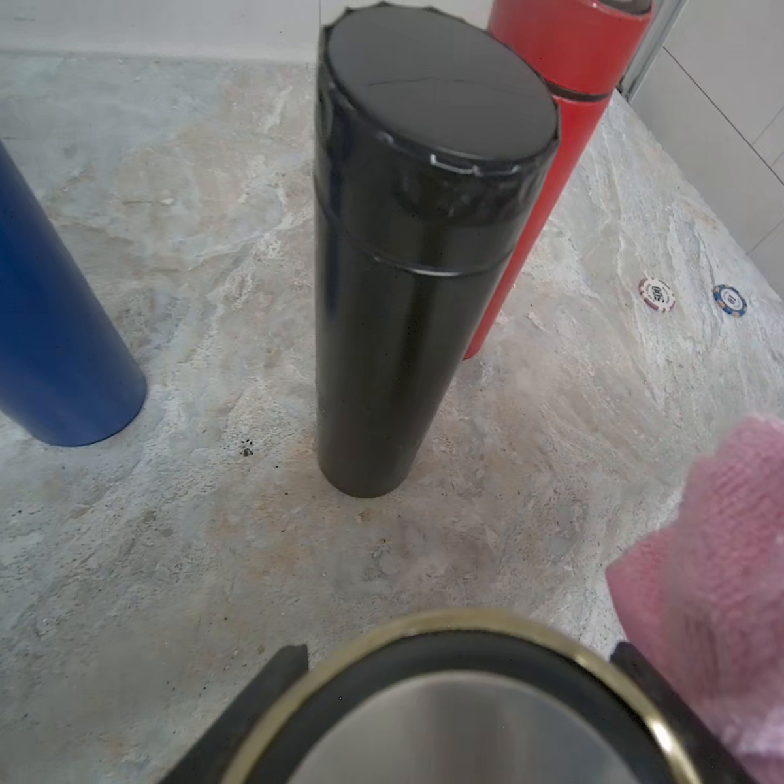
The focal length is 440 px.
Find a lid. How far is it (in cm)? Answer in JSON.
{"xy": [432, 77], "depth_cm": 10.6}
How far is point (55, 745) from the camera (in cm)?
19.6
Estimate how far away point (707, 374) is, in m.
0.418
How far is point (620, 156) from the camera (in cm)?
54.8
